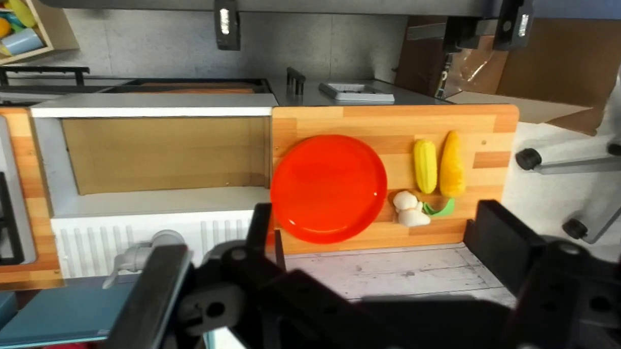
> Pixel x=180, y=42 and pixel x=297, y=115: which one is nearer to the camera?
pixel x=297, y=115
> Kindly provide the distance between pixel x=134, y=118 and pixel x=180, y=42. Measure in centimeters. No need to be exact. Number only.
56
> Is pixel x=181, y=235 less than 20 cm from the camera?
no
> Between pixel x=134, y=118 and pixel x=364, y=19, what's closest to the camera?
pixel x=134, y=118
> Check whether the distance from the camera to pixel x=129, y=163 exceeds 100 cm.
no
